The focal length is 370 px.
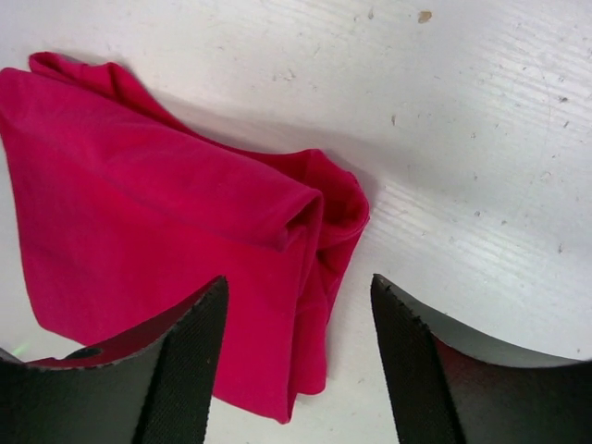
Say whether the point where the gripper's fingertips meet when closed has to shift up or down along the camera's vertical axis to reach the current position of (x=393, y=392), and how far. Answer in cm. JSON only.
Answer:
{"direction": "down", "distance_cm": 3.6}

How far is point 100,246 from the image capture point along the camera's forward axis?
0.262 meters

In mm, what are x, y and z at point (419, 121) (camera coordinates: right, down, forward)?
(58, -53, 181)

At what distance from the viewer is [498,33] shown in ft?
0.510

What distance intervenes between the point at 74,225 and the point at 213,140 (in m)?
0.126

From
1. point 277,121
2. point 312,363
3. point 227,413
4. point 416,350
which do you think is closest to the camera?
point 416,350

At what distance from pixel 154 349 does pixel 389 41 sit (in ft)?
0.539

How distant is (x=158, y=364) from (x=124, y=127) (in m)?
0.163

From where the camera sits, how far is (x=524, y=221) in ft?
0.603

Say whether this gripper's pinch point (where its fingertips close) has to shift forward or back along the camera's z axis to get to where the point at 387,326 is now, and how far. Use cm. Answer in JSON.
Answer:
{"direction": "back", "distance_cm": 2.3}

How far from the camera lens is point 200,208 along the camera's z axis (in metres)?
0.174

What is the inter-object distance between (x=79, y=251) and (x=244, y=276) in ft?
0.468

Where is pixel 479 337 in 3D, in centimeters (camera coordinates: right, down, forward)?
(4.1, 2.6, 8.5)

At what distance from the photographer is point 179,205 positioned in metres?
0.178

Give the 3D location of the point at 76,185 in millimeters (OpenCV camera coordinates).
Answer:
(-153, -29, 242)

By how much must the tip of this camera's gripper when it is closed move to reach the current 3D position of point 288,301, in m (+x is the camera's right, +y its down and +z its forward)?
(-0.007, 0.024, 0.058)

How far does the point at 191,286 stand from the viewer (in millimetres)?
244

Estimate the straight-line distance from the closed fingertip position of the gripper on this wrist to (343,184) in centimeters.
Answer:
6.6

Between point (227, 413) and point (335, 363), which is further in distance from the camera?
point (227, 413)

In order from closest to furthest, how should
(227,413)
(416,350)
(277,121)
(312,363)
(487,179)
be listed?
(416,350) < (487,179) < (277,121) < (312,363) < (227,413)

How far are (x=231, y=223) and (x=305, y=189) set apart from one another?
38 millimetres

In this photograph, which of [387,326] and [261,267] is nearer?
[387,326]

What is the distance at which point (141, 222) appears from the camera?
0.788 feet

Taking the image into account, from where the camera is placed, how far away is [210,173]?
179 millimetres

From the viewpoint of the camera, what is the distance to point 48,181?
247 mm

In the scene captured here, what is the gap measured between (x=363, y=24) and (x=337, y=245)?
0.372 feet

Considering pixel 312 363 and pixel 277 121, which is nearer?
pixel 277 121
